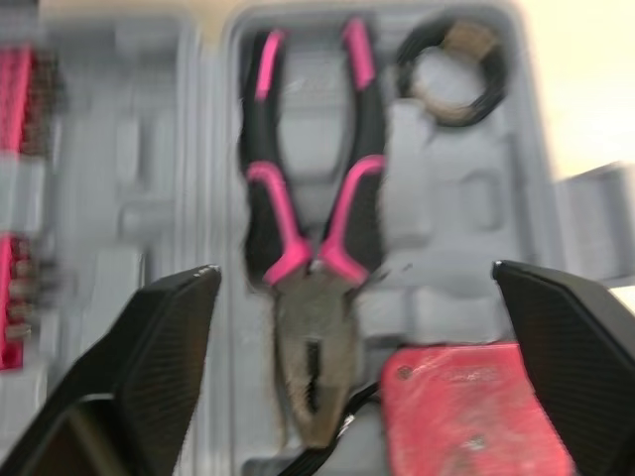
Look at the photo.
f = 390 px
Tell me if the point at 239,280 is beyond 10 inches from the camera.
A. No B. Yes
A
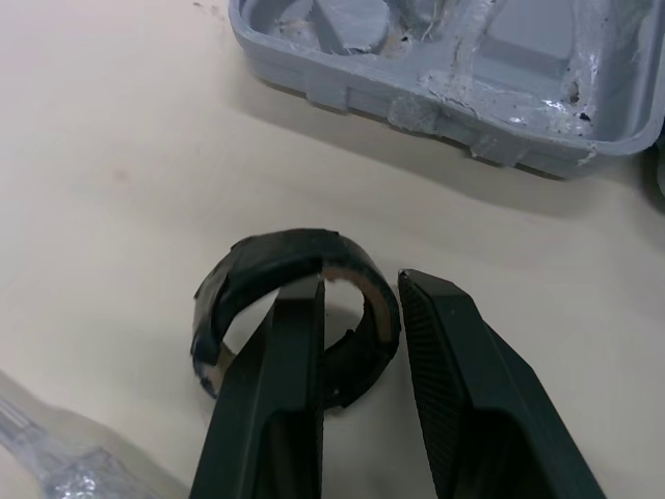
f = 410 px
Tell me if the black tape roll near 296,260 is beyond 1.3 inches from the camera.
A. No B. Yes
B
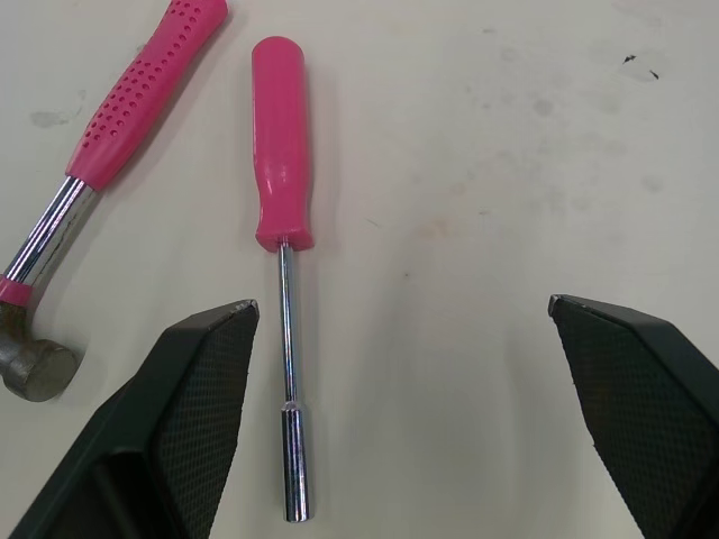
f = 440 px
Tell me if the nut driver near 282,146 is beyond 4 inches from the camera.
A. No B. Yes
B
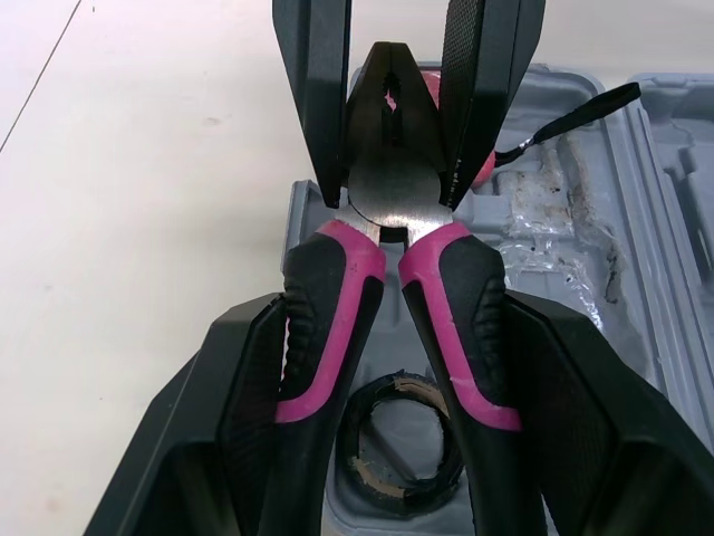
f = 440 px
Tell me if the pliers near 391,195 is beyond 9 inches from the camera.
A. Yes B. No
B
